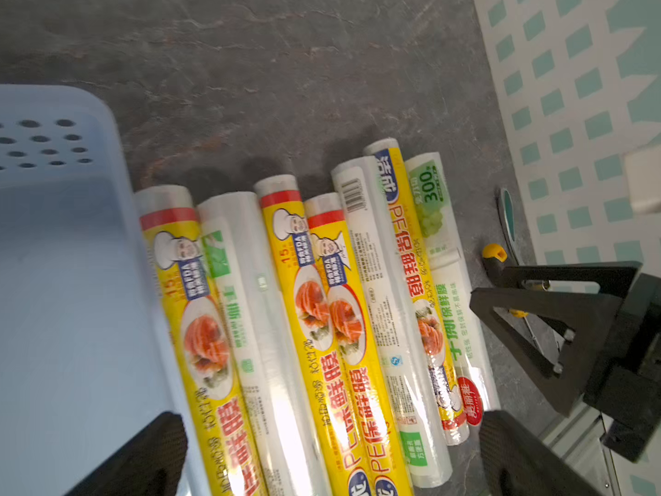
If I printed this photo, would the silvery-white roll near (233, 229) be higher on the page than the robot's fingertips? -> Yes.
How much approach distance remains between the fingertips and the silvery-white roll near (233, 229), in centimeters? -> Roughly 15.0 centimeters.
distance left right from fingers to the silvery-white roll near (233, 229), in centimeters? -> 6.9 centimeters left, approximately.
